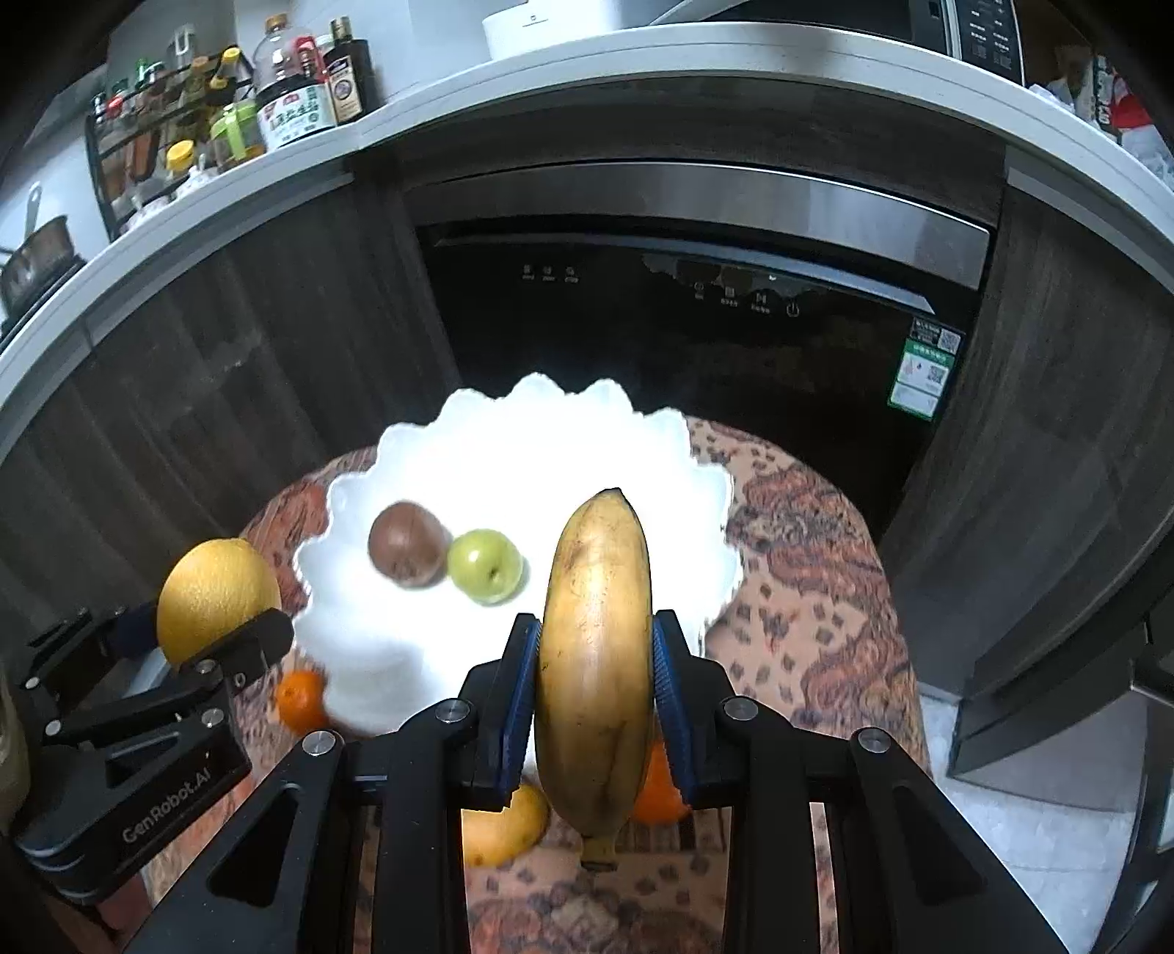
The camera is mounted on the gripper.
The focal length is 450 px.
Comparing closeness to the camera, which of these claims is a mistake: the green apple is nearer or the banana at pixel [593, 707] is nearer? the green apple is nearer
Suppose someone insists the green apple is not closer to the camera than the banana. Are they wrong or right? right
